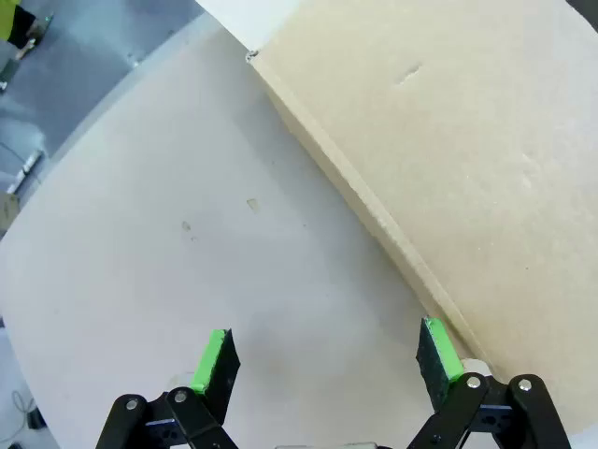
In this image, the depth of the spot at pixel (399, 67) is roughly 0.139 metres.
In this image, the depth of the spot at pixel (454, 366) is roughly 0.099 metres.
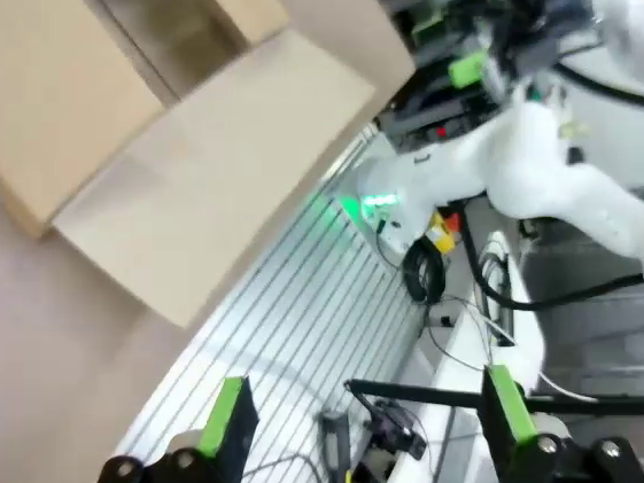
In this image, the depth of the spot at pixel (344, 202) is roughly 0.845 metres.
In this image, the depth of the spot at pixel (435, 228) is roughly 1.007 metres.
